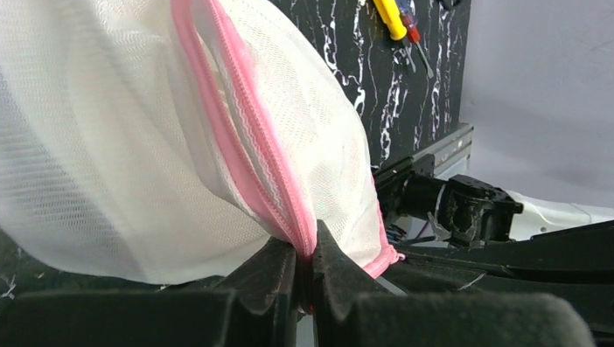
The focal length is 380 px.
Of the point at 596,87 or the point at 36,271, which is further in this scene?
the point at 596,87

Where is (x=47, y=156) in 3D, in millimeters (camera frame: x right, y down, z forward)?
(-90, -6, 131)

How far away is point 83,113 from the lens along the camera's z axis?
12.9 cm

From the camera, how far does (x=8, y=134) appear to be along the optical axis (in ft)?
0.43

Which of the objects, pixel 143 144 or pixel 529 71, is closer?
pixel 143 144

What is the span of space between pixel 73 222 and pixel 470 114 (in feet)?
2.39

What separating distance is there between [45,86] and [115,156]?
3.3 centimetres

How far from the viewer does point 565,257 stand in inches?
7.34

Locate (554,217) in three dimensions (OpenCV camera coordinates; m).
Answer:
(0.293, 0.052, 0.439)

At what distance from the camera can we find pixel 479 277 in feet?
0.63

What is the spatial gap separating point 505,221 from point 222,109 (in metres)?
0.44

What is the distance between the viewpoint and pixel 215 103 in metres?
0.10

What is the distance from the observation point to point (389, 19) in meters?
0.41

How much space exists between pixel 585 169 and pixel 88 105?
2.444 feet

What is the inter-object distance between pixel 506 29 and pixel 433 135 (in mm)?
234

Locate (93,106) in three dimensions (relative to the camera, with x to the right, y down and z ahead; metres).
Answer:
(-0.072, -0.023, 0.128)

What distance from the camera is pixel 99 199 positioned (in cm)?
13.3

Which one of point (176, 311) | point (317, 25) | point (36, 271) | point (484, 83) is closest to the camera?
point (176, 311)

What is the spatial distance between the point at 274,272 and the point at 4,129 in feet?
0.37

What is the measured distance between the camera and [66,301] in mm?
33

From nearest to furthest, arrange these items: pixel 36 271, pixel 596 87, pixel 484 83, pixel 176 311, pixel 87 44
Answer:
pixel 176 311 < pixel 87 44 < pixel 36 271 < pixel 596 87 < pixel 484 83

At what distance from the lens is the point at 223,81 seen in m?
0.10

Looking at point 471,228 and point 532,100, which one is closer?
point 471,228
